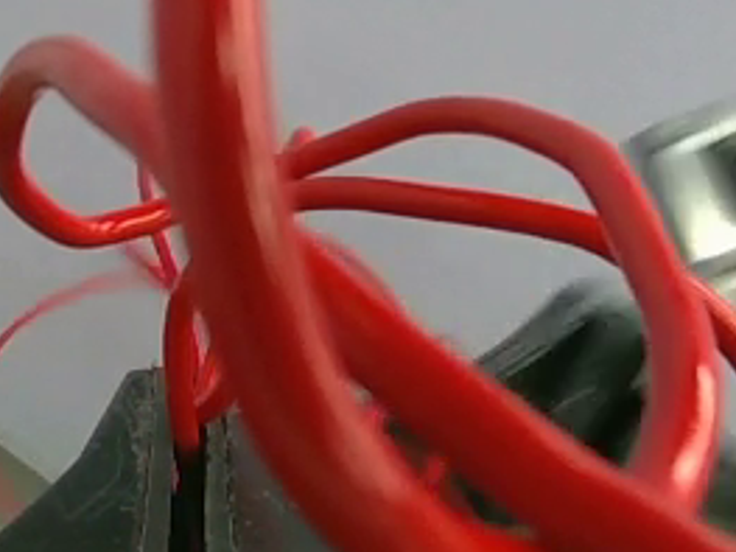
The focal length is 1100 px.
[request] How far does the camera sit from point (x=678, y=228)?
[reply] I'd say 11.2 in.
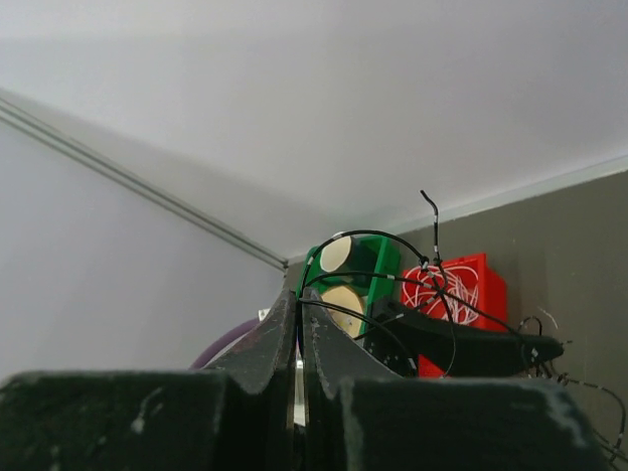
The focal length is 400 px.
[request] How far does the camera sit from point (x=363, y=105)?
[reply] I'd say 23.4 in.
